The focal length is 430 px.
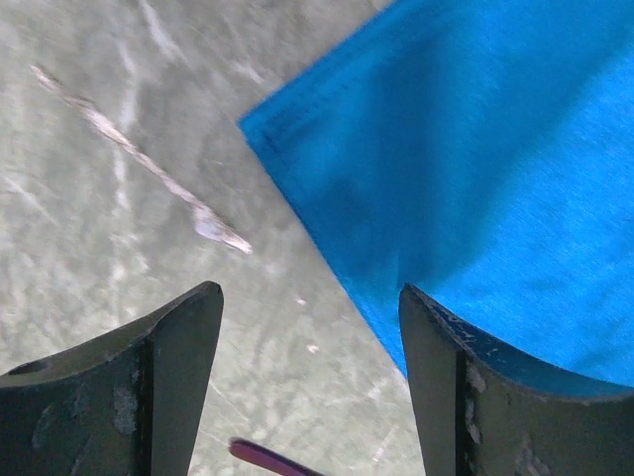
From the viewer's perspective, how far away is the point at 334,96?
0.460ft

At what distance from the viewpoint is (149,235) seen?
0.583 ft

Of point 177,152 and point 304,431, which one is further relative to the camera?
point 304,431

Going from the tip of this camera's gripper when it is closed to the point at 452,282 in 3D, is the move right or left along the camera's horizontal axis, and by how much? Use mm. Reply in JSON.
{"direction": "right", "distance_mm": 53}

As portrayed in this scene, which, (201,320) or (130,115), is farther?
(130,115)

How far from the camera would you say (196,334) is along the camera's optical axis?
0.12 metres

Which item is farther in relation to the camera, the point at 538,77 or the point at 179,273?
the point at 179,273

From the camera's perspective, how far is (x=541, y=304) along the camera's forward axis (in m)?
0.15

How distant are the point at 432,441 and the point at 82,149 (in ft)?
0.53

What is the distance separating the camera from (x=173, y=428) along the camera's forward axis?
4.13 inches

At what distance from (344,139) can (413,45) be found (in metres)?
0.04

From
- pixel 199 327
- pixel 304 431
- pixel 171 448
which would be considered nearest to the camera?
pixel 171 448

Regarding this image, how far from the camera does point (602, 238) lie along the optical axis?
0.14 metres

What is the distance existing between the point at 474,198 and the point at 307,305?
76mm

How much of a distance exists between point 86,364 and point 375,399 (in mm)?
135

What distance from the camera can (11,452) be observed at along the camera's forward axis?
0.06 meters

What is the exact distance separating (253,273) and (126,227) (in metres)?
0.06

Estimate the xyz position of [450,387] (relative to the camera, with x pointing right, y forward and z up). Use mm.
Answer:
(28, 87, -31)

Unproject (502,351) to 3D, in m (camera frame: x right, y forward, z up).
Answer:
(0.038, 0.087, -0.023)

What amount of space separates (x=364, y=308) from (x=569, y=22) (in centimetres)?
11.5

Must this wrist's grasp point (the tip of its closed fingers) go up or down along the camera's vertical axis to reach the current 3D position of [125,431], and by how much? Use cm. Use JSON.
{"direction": "down", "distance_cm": 1.8}

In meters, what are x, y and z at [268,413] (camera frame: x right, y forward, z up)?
(-0.023, 0.203, -0.083)

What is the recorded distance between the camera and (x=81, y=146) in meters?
0.17

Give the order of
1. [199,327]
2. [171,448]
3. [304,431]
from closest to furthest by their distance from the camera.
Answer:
[171,448] < [199,327] < [304,431]

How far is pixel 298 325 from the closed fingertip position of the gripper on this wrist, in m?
0.04

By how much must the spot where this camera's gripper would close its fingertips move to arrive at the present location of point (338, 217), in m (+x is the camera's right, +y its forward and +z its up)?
(0.011, 0.007, 0.026)

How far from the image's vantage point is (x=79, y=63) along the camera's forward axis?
15.5 cm
